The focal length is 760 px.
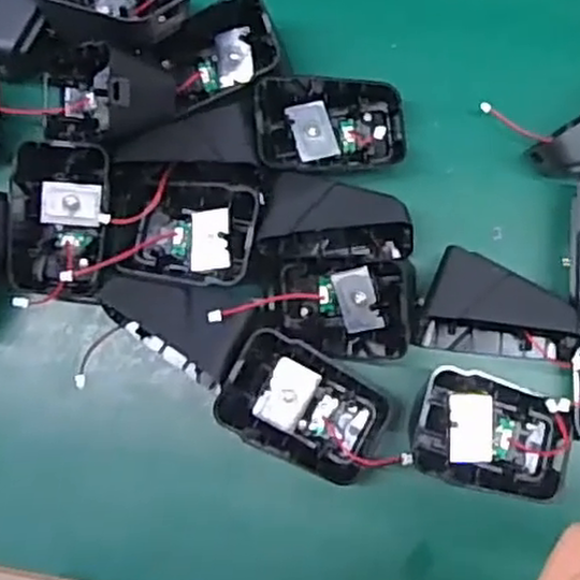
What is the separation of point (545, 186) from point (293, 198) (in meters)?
0.125

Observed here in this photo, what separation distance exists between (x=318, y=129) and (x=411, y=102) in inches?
2.33

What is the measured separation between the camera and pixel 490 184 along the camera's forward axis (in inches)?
14.34

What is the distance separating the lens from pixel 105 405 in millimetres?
370

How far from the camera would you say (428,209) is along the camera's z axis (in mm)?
366

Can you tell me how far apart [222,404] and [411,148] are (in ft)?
0.510

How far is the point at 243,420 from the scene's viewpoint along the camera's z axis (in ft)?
1.100

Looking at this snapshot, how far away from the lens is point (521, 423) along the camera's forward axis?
33.7 cm

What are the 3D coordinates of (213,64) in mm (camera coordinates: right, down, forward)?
(-38, -115, 379)

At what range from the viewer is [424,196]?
0.368m

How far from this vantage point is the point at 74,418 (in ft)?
1.216

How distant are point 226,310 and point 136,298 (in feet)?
0.134

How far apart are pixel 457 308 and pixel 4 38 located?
247 millimetres

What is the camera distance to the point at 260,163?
13.23 inches

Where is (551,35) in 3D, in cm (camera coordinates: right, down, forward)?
(13.8, -13.4, 37.6)

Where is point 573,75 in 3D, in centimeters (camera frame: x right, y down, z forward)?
(14.7, -11.2, 37.2)

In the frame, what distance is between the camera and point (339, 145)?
361 mm
